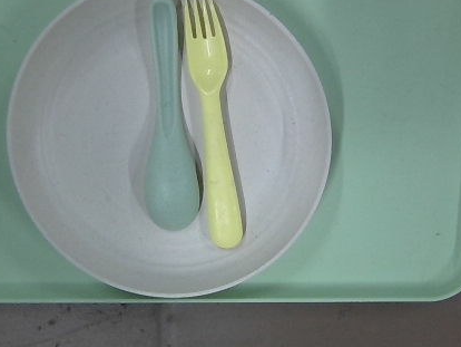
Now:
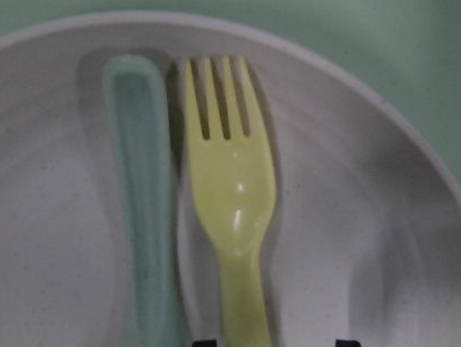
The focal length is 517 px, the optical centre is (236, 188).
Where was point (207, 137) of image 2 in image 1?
[195, 37]
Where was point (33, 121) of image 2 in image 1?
[114, 28]
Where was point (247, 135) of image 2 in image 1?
[214, 36]
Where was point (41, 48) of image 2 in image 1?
out of view
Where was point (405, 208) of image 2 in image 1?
[291, 73]
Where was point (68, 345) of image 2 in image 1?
[127, 143]
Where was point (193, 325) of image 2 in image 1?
[188, 134]
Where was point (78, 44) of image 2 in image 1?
out of view
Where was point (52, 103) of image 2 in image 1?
[123, 19]
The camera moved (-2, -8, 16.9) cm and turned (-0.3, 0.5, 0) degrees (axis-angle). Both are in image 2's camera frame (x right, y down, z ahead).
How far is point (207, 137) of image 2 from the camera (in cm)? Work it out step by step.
Same point in image 1: (195, 37)
Lens distortion: small
Without the rotation = (195, 37) rotated by (0.3, -0.5, 0) degrees = (190, 34)
Parallax in y = 34 - 137 = -103 px
Pixels from centre = 34 - 188 = -154 px
Depth = (focal length * move down - pixels from centre * move ahead) / parallax = (517 * (-8) - (-154) * 16.9) / (-103) = (-4136 - (-2602.6)) / (-103) = -1533.4 / (-103) = 14.9 cm
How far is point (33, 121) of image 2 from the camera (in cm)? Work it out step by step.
Same point in image 1: (114, 28)
Lens distortion: small
Without the rotation = (114, 28) rotated by (0.3, -0.5, 0) degrees = (109, 25)
Parallax in y = 25 - 121 = -96 px
Pixels from centre = 25 - 188 = -163 px
Depth = (focal length * move down - pixels from centre * move ahead) / parallax = (517 * (-8) - (-163) * 16.9) / (-96) = (-4136 - (-2754.7)) / (-96) = -1381.3 / (-96) = 14.4 cm
